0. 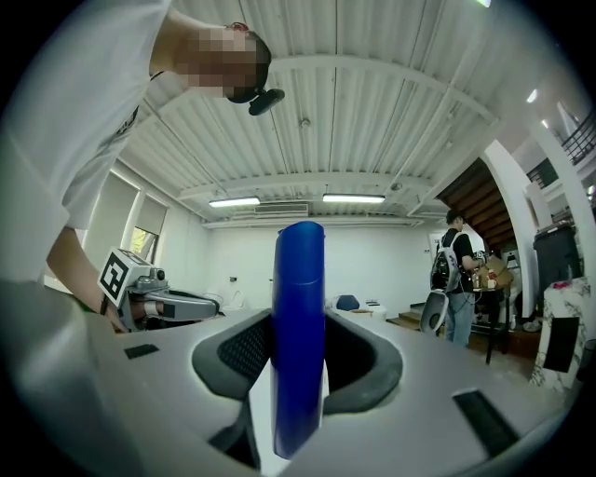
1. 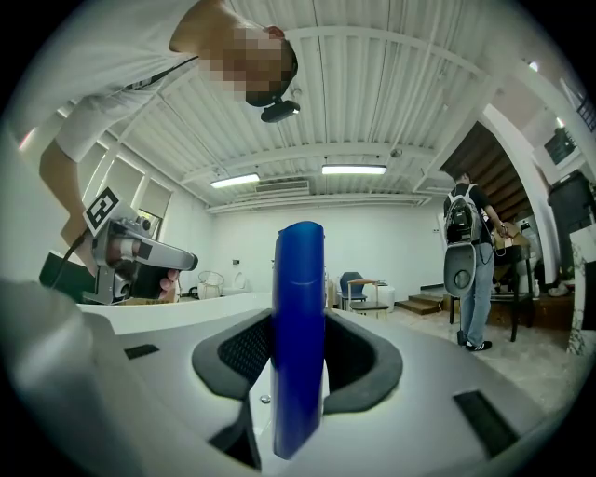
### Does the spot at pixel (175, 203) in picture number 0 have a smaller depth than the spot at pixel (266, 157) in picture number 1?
No

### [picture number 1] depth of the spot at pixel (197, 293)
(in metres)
3.29

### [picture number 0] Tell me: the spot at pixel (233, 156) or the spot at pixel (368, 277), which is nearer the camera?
spot at pixel (233, 156)

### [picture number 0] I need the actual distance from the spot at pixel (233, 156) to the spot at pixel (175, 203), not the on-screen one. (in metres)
2.28

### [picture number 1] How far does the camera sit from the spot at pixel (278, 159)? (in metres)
2.27

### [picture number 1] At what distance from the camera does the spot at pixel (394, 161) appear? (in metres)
2.27

